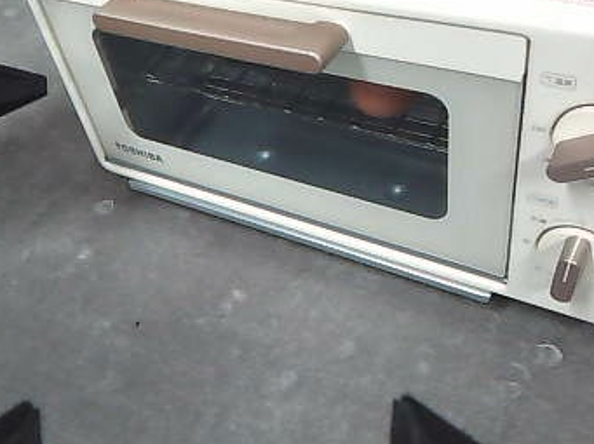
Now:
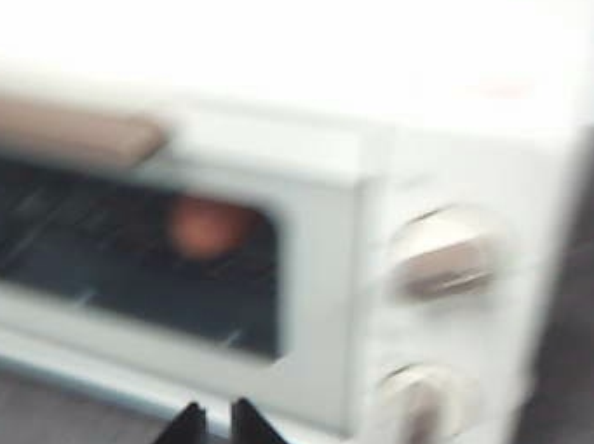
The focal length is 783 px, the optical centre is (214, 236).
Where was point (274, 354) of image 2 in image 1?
[438, 212]
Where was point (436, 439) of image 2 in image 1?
[583, 285]
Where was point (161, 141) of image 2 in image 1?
[340, 44]
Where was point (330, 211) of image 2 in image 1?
[490, 100]
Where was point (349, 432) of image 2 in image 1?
[505, 275]
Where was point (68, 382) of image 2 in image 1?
[261, 222]
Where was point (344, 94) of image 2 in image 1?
[505, 3]
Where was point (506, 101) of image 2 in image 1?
out of view
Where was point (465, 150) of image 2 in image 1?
out of view
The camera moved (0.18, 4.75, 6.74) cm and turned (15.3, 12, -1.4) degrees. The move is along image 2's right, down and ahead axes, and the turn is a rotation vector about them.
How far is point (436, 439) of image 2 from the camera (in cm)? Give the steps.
Same point in image 1: (583, 285)
Lens distortion: small
Corrected for the turn = (583, 285) rotated by (-15.3, -12, 1.4) degrees = (407, 500)
Shift in y = 500 - 439 = 61 px
Pixels from centre = 500 - 236 = 264 px
Depth = (focal length * move down - pixels from centre * move ahead) / shift = (783 * 4.75 - 264 * 6.74) / 61 = (3719.25 - 1779.36) / 61 = 1939.89 / 61 = 31.8 cm
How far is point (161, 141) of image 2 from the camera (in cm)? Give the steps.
Same point in image 1: (340, 44)
Lens distortion: small
Corrected for the turn = (340, 44) rotated by (-15.3, -12, 1.4) degrees = (175, 259)
Shift in y = 259 - 141 = 118 px
Pixels from centre = 259 - 236 = 23 px
Depth = (focal length * move down - pixels from centre * move ahead) / shift = (783 * 4.75 - 23 * 6.74) / 118 = (3719.25 - 155.02) / 118 = 3564.23 / 118 = 30.2 cm
